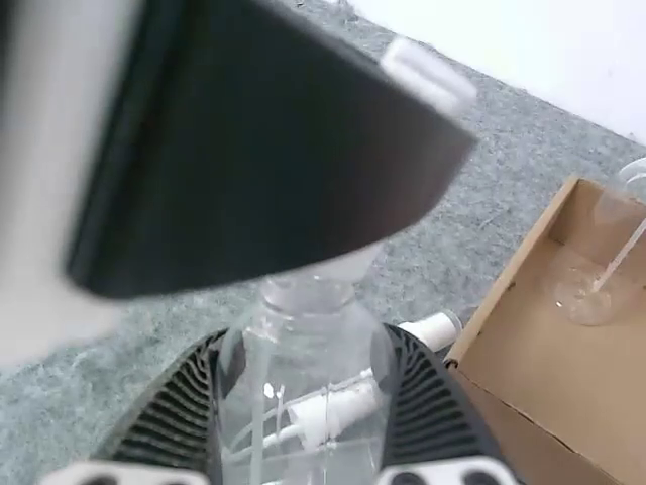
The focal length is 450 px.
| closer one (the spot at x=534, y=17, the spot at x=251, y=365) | The spot at x=251, y=365 |
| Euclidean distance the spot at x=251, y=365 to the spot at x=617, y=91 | 18.5 inches |
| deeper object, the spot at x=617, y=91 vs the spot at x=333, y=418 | The spot at x=617, y=91 |
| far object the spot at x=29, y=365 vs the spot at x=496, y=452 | The spot at x=29, y=365 |
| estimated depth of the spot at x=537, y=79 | 18.5 inches |
